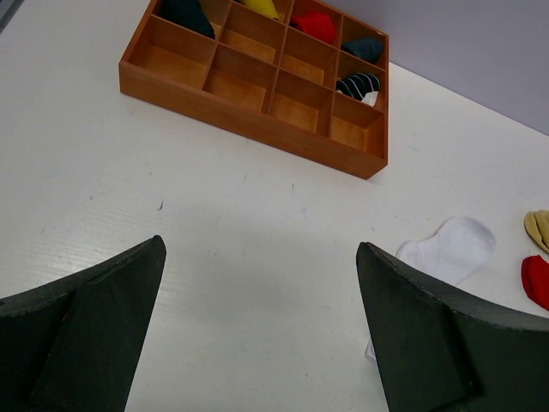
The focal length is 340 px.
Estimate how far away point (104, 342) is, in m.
0.10
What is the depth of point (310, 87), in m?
0.47
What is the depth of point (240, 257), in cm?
38.0
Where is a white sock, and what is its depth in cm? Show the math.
Pixel: (461, 245)
Edge pixels: (436, 234), (467, 274)
Span in the image = sqrt((467 - 436)^2 + (274 - 234)^2) = 51 px
Real span ≈ 7.6 cm
Distance from the camera = focal length * real span / span in the image = 340 * 7.6 / 51 = 50.7 cm
